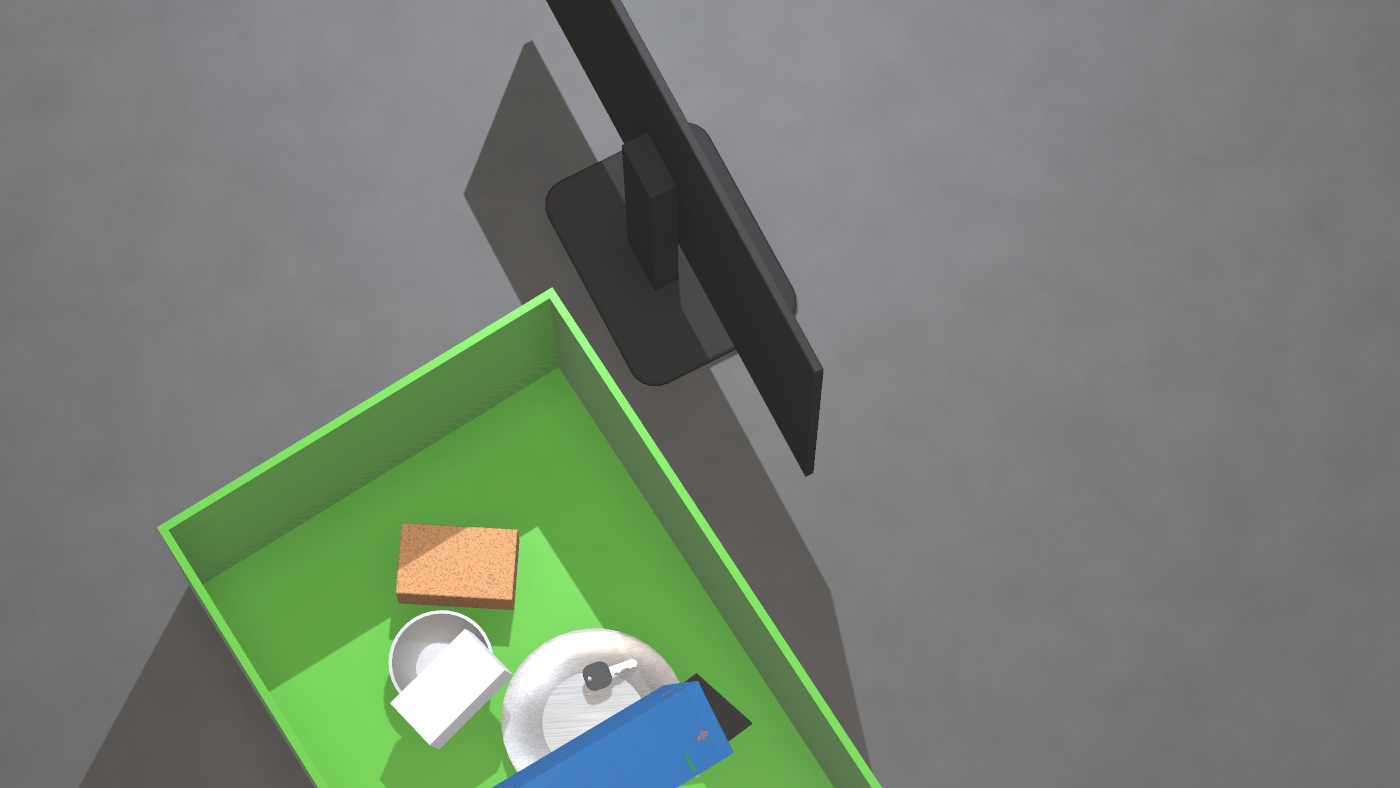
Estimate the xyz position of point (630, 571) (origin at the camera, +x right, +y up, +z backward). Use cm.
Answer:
(-6.3, -16.2, -364.7)

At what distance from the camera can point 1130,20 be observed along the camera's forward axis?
3.794 meters

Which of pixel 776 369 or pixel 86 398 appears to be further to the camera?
pixel 86 398

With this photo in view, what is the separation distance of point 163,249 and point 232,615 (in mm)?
358

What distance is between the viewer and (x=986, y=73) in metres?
3.779

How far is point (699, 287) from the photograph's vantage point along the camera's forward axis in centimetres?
371.2

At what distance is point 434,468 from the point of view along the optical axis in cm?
367.3

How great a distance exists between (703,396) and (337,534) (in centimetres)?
35.9

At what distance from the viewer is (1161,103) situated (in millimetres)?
3771

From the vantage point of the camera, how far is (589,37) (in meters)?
3.536

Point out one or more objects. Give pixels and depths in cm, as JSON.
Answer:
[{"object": "box", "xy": [457, 566], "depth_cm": 360.4}, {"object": "key", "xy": [603, 673], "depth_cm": 360.3}]

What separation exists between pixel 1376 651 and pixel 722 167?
749 mm

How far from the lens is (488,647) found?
11.799 ft

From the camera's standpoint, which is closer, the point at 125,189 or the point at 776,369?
the point at 776,369

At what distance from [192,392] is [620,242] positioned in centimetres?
41.9

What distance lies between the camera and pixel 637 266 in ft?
12.199

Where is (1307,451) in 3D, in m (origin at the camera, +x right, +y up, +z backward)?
(0.558, -0.053, -3.679)
